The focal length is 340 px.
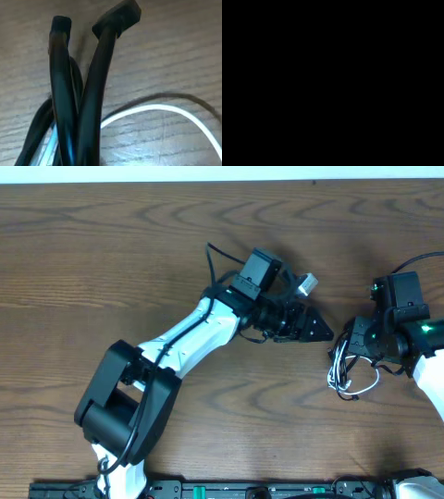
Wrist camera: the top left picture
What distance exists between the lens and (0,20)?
209 mm

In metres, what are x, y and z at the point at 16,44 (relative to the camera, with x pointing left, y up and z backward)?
(0.060, 0.024, -0.210)

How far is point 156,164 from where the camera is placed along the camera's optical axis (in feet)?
0.699

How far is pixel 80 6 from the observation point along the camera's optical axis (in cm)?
20.5

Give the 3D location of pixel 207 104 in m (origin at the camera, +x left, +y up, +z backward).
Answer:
(-0.056, -0.013, -0.207)

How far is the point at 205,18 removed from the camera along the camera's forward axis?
7.92 inches

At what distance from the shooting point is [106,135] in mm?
213

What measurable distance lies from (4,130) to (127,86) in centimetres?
8.5

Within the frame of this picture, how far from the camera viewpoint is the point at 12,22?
20.8cm

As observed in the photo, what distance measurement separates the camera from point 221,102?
20.6 cm

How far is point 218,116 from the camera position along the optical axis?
207 millimetres

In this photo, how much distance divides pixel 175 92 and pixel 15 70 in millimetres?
100

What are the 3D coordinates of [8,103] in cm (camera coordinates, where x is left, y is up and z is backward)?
(6.6, -1.4, -21.5)

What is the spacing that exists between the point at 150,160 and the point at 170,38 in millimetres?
76

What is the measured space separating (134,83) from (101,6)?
0.165 feet

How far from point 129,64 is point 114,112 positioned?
31 millimetres

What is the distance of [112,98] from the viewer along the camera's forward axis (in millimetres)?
210
